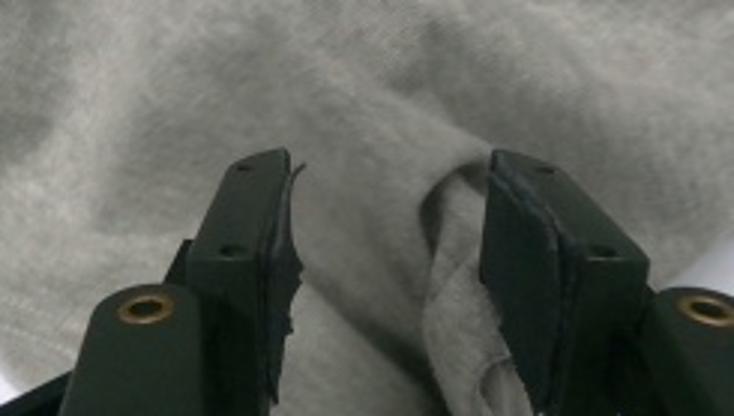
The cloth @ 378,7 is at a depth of fourteen centimetres.
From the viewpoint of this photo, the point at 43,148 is sixteen centimetres away.
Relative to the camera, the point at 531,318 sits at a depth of nine centimetres.
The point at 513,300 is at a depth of nine centimetres.
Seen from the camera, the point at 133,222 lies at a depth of fourteen centimetres.
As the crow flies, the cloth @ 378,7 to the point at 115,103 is six centimetres.
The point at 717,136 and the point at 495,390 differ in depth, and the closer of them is the point at 495,390.
